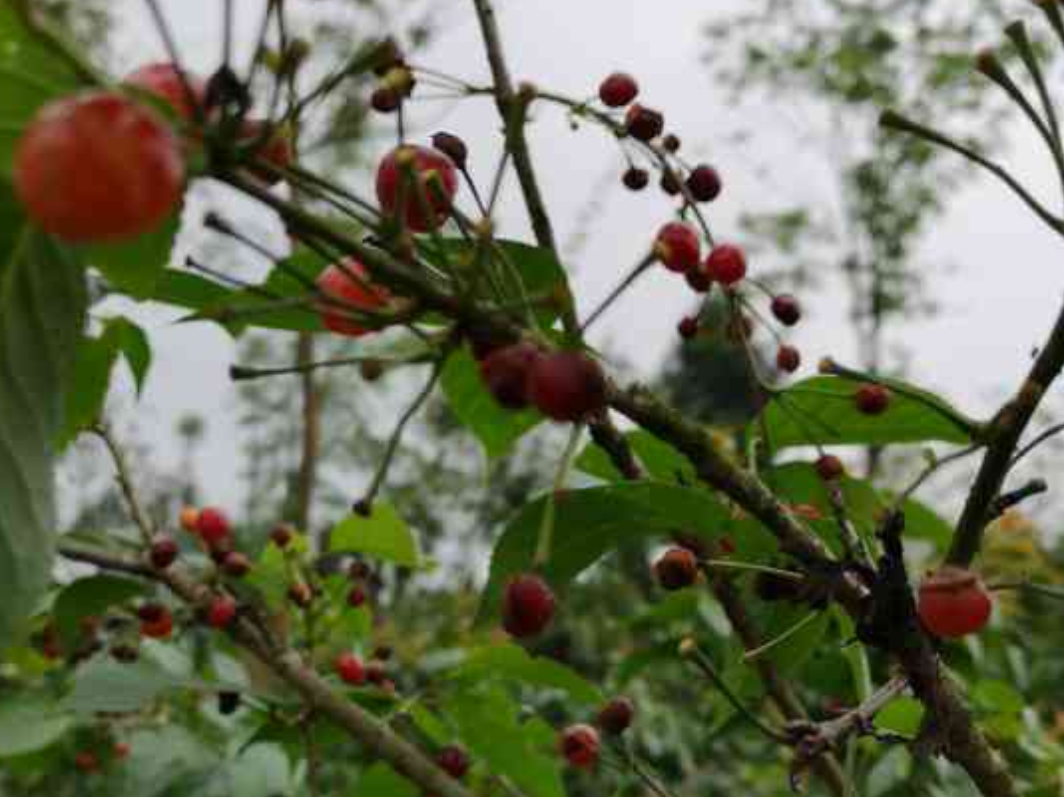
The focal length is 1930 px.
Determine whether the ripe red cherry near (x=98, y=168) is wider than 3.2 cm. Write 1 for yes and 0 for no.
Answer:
0
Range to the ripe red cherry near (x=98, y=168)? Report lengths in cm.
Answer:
17.3 cm
